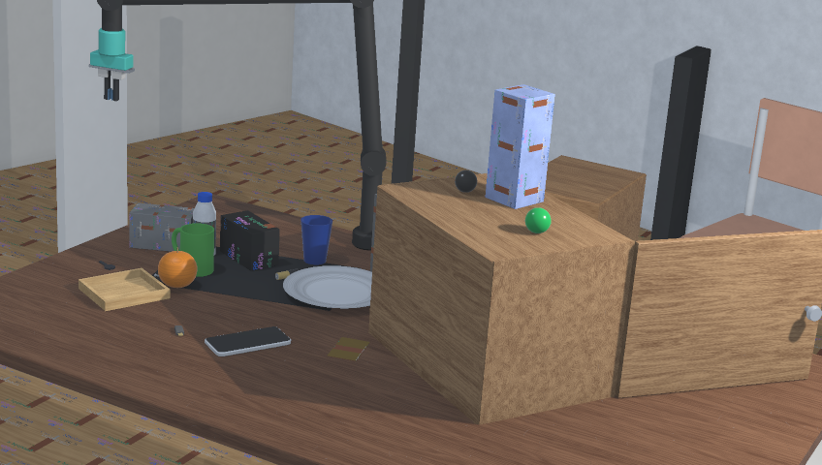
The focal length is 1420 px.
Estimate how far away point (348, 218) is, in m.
5.729
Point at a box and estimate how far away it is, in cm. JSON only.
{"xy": [156, 226], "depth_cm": 291.2}
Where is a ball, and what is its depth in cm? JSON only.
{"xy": [538, 220], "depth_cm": 232.2}
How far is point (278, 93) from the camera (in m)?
7.076
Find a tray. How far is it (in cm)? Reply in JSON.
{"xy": [123, 289], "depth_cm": 272.7}
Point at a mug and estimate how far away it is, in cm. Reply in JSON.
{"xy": [197, 245], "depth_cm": 279.0}
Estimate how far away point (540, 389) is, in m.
2.352
